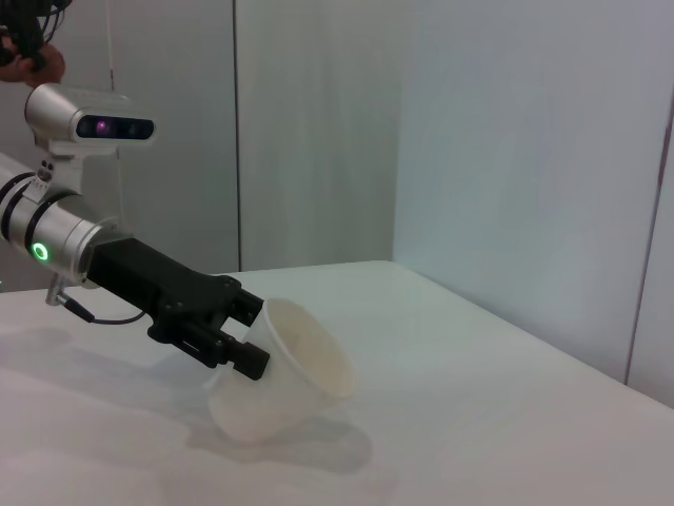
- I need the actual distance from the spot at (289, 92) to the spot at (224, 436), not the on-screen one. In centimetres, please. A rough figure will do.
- 126 centimetres
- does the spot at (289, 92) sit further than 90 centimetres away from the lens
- yes
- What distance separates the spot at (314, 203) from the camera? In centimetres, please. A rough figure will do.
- 155 centimetres
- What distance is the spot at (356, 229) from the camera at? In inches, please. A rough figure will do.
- 55 inches
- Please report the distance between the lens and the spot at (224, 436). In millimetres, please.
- 468 millimetres
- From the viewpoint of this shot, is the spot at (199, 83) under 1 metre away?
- no
